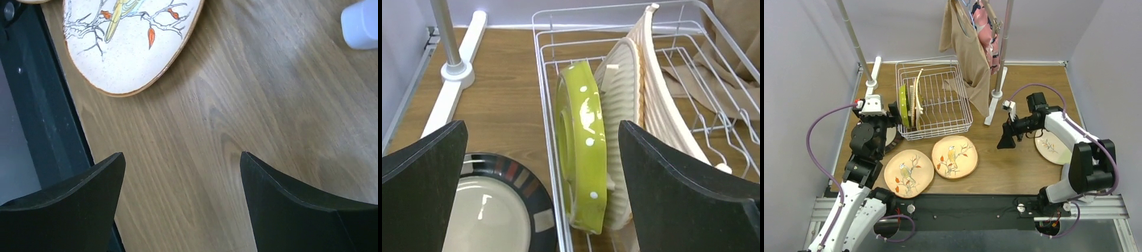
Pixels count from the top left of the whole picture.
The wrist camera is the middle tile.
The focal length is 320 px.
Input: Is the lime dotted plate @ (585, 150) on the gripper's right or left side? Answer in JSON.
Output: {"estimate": "right"}
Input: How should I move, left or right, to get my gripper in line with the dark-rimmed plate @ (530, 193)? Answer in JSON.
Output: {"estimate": "left"}
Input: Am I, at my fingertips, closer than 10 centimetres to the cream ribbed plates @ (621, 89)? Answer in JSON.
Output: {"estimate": false}
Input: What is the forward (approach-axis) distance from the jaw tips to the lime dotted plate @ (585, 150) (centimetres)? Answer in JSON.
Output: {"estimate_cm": 5.3}
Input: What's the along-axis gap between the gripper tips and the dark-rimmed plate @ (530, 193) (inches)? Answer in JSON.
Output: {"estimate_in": 3.2}
